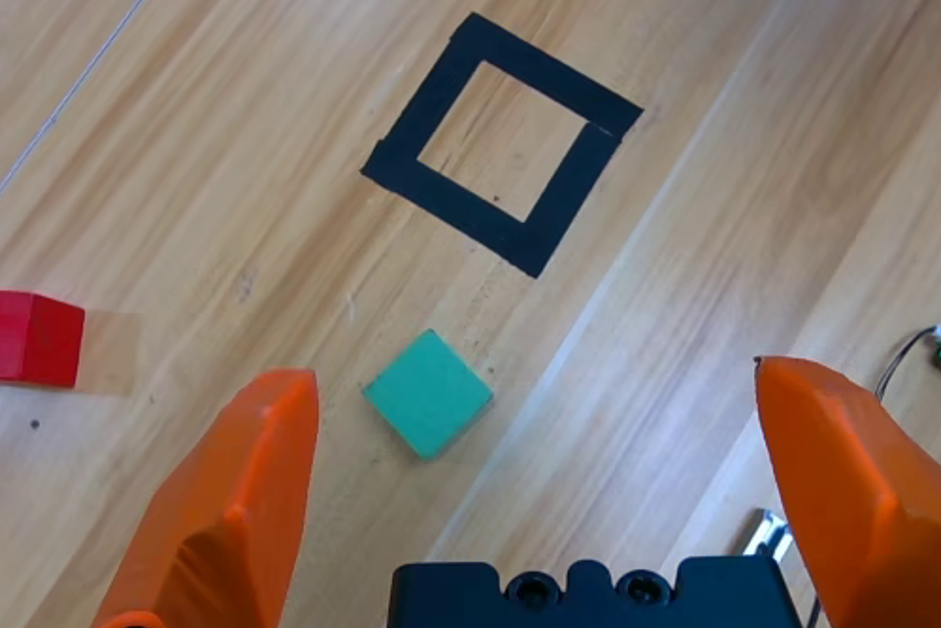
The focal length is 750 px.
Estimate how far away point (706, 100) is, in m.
0.367
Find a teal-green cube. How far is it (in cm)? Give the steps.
Position in the image: (429, 395)
Opposite edges: (396, 361), (462, 430)
Apparent size = sqrt((462 - 396)^2 + (430 - 361)^2) = 95 px
Physical size: about 4.0 cm
Distance = focal length * physical size / apparent size = 750 * 4.0 / 95 = 31.6 cm
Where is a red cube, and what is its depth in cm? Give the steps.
Position in the image: (0, 334)
Opposite edges: (5, 380), (14, 292)
Apparent size = sqrt((14 - 5)^2 + (380 - 292)^2) = 88 px
Physical size: about 3.9 cm
Distance = focal length * physical size / apparent size = 750 * 3.9 / 88 = 33.2 cm
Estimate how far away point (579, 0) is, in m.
0.377
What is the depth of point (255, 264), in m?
0.363
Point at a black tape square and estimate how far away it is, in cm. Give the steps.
Position in the image: (528, 240)
Opposite edges: (420, 90), (587, 195)
Apparent size = sqrt((587 - 420)^2 + (195 - 90)^2) = 197 px
Physical size: about 10.0 cm
Distance = focal length * physical size / apparent size = 750 * 10.0 / 197 = 38.1 cm
